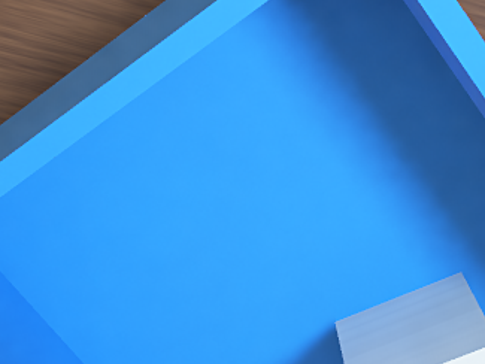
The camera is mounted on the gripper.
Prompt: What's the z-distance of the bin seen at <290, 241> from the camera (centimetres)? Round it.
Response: 27

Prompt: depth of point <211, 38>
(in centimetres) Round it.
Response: 19

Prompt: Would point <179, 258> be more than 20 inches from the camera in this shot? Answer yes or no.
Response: no

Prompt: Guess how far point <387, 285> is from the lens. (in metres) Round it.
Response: 0.28

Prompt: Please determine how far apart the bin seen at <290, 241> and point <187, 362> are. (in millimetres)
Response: 49

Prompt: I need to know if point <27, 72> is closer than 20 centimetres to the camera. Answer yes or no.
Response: no

